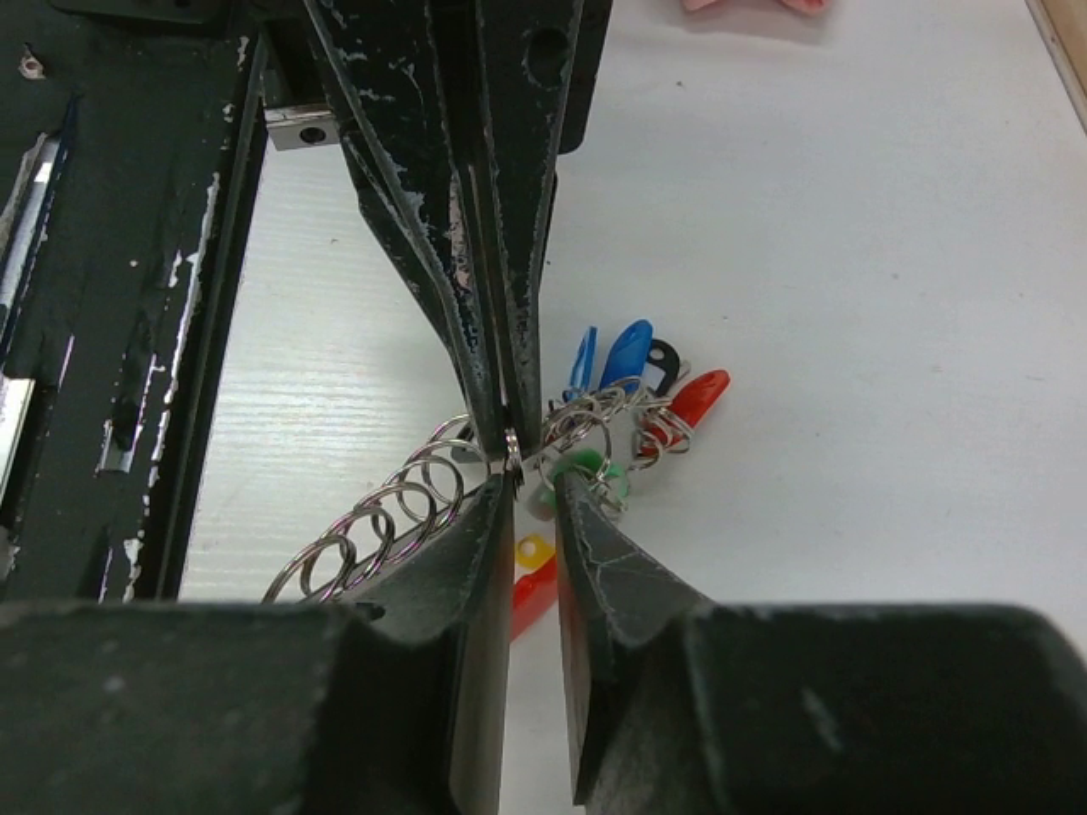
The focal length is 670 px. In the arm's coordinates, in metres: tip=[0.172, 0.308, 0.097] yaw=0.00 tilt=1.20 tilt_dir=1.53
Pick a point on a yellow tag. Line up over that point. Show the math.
Yellow tag: at (534, 550)
Spot straight below the gripper: (507, 532)
Offset right in the image ≈ 0.009 m
Offset up in the image ≈ -0.006 m
Image right, in the arm's axes = (cos(yaw), sin(yaw)) = (cos(0.00), sin(0.00)) = (1.000, 0.000)
Image up, in the arm's axes = (-sin(yaw), cos(yaw)) = (0.000, 1.000)
Move = offset right · image right + offset up · image up = 0.009 · (1.000, 0.000) + (-0.006) · (0.000, 1.000) = (0.009, -0.006) m
New position = tip + move = (0.172, 0.308) + (0.009, -0.006) = (0.181, 0.302) m
Distance to move = √(0.009² + (-0.006)²) = 0.011 m
Lined up already (within 0.02 m)? 0.011 < 0.02, so yes
